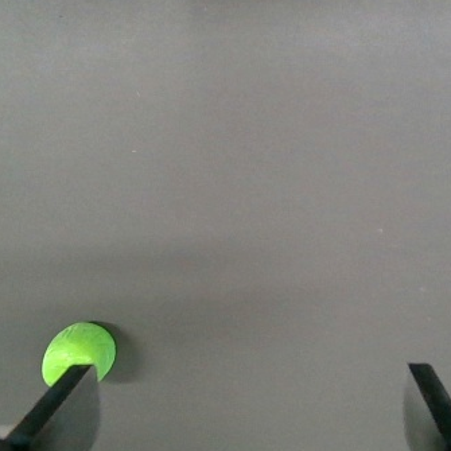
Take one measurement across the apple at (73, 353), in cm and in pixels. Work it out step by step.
Physical span ≈ 8.2 cm
Opposite edges: (43, 356), (116, 349)
Apparent span = √((116 - 43)² + (356 - 349)²) = 73 px
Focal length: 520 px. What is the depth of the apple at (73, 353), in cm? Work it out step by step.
Depth = focal length × physical span / apparent span = 520 × 8.2 / 73 = 58.4 cm
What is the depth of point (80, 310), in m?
0.630
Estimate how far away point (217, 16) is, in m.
0.557
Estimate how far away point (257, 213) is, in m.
0.597
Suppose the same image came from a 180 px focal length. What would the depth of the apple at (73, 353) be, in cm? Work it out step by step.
Depth = focal length × physical span / apparent span = 180 × 8.2 / 73 = 20.2 cm
